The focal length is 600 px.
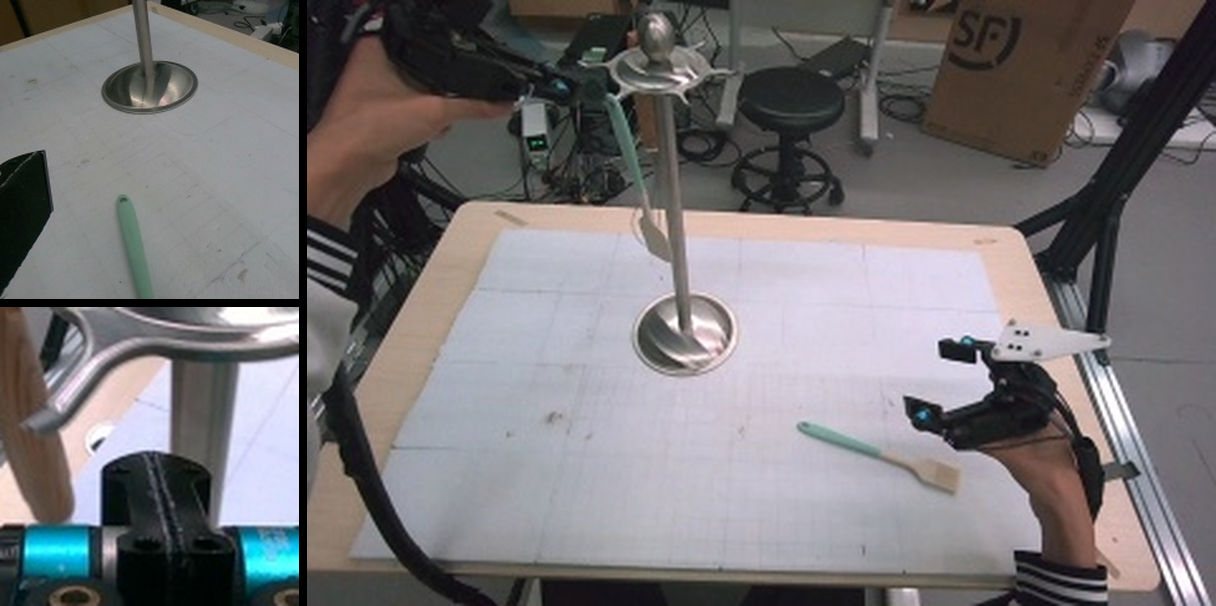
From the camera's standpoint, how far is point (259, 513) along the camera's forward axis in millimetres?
550

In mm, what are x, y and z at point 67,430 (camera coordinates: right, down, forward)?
(-87, -27, 628)

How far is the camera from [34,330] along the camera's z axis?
171.4 centimetres

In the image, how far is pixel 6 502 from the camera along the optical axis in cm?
57.6

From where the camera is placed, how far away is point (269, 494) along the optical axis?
22.17 inches

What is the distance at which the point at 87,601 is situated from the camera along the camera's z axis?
0.240ft

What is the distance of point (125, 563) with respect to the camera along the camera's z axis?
8.6 cm

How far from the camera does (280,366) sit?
2.188 ft

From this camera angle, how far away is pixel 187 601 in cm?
8.7

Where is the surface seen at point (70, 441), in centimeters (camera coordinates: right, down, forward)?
(-8.3, -1.6, 61.8)

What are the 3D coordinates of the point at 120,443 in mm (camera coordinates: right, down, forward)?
(-30, -12, 604)

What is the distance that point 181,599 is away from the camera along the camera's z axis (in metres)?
0.087
